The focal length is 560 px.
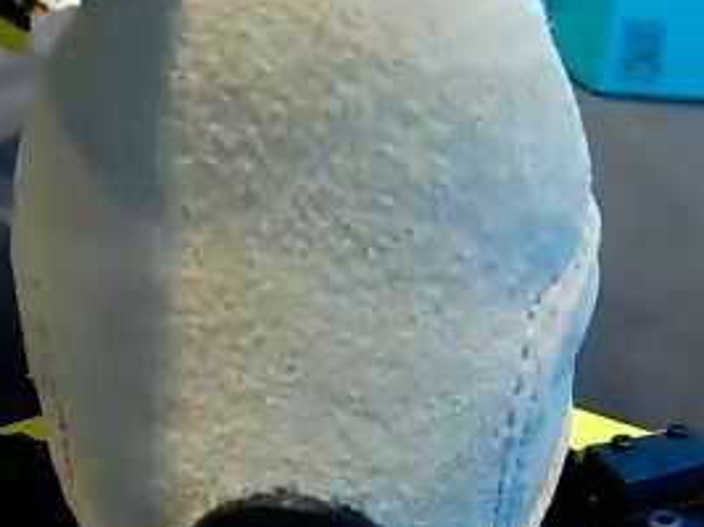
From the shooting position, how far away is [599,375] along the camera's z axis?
6.24 inches

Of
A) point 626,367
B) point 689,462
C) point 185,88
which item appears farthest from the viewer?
point 626,367

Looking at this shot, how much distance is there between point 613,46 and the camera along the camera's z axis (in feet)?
1.167

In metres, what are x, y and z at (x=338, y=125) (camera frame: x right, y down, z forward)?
(-0.001, -0.013, 0.050)

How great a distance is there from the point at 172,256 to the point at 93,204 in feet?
0.036

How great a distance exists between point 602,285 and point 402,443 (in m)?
0.165

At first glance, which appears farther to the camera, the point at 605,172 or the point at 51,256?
the point at 605,172

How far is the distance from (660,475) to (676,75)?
410 mm

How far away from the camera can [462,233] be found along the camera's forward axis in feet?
0.181

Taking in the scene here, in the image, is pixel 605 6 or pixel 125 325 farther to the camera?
pixel 605 6

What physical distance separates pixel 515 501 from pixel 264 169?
49 mm

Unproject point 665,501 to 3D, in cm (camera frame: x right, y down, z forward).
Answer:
(4.7, 3.7, 6.9)

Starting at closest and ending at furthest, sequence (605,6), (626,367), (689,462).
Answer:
(689,462), (626,367), (605,6)

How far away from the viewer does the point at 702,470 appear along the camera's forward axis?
0.228ft

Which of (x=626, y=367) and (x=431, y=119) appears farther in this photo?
(x=626, y=367)

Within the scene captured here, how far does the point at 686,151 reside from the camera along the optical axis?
0.984 ft

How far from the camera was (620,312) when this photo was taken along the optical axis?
0.182 metres

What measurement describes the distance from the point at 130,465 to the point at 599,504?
0.218 feet

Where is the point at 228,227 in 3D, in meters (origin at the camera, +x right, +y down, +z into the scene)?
(-0.012, -0.003, 0.051)

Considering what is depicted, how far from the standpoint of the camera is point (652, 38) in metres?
0.352

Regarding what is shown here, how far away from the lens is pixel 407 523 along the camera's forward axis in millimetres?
57

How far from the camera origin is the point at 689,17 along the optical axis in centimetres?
34.1

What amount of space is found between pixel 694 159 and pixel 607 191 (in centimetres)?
9.2
